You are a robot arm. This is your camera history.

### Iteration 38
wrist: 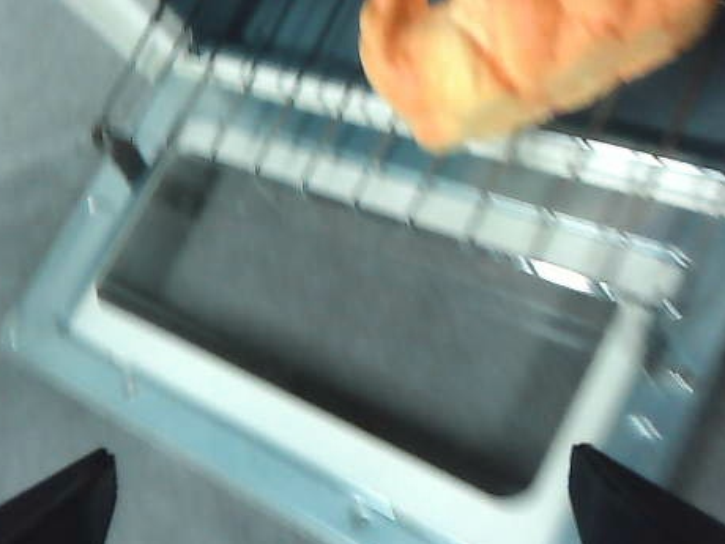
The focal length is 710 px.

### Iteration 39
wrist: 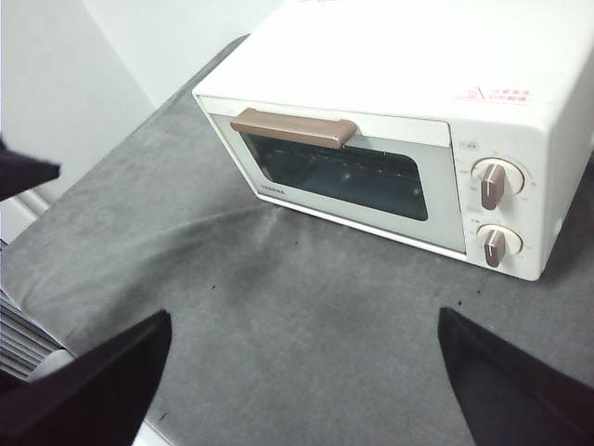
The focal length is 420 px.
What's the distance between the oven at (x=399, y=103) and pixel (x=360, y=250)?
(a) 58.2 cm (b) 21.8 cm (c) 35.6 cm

(b) 21.8 cm

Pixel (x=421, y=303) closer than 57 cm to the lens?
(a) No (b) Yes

(b) Yes

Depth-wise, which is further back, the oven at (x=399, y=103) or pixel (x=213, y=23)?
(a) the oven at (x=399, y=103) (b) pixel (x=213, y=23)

(b) pixel (x=213, y=23)

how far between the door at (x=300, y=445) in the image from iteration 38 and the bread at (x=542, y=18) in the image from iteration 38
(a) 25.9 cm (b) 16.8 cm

(b) 16.8 cm

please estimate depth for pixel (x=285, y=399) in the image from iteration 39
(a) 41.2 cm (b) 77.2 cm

(a) 41.2 cm

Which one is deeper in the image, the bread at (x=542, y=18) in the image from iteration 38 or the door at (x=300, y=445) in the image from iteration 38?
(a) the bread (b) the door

(b) the door

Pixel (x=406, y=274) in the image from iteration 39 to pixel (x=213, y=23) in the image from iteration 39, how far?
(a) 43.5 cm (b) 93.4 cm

(b) 93.4 cm

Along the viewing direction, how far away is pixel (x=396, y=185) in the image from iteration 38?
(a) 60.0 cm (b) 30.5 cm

(b) 30.5 cm

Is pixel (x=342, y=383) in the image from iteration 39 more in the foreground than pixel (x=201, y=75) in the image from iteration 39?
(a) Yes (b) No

(a) Yes

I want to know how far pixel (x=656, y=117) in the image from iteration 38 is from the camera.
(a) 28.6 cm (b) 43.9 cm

(a) 28.6 cm

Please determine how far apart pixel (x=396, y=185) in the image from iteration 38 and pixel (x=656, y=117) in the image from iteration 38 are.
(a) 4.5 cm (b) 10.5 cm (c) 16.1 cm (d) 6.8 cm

(b) 10.5 cm

